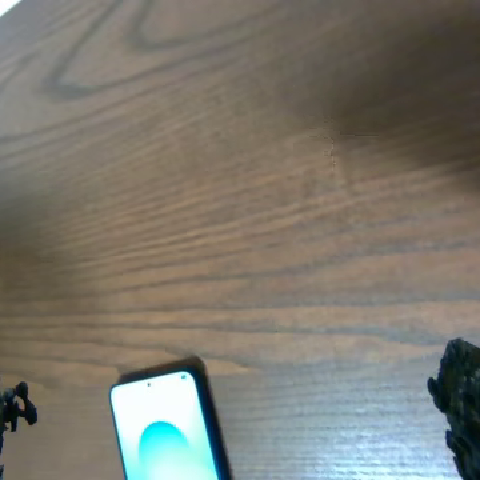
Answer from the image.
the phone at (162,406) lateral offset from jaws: Left by 3 cm
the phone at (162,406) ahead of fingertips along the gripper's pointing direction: 13 cm
